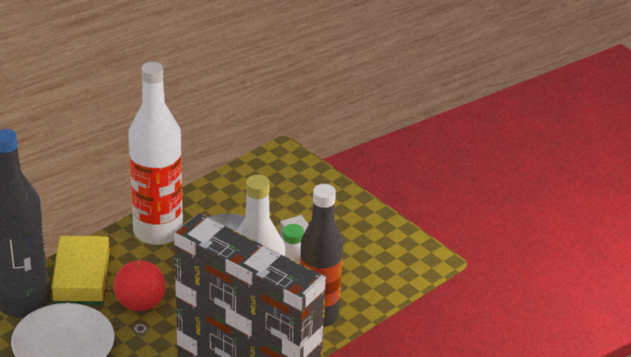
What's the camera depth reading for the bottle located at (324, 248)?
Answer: It's roughly 223 cm from the lens.
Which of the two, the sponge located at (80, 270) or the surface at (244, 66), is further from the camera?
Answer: Looks like the surface at (244, 66).
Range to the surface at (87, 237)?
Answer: Roughly 240 cm.
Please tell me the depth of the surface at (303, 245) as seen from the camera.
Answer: It's 225 cm away.
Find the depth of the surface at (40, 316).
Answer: 230 cm or so.
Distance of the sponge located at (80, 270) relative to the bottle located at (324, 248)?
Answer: Estimated: 37 cm.
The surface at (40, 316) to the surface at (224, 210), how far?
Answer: I get 36 cm.
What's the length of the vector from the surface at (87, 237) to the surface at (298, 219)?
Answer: They're about 32 cm apart.
